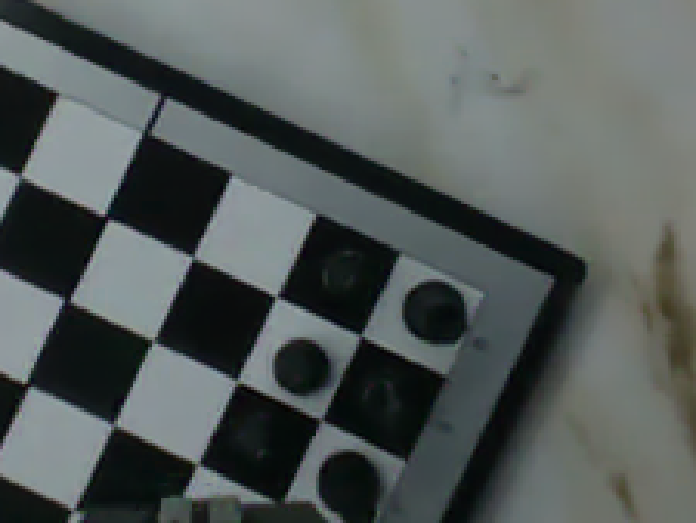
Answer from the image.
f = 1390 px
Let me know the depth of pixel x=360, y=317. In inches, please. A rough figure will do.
About 13 inches
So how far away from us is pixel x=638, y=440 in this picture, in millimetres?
About 364 millimetres
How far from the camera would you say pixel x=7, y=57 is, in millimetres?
About 328 millimetres
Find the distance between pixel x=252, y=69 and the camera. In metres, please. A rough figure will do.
About 0.35 metres
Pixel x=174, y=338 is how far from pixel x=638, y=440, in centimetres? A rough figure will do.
About 12 centimetres
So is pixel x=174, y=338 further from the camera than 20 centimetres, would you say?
Yes
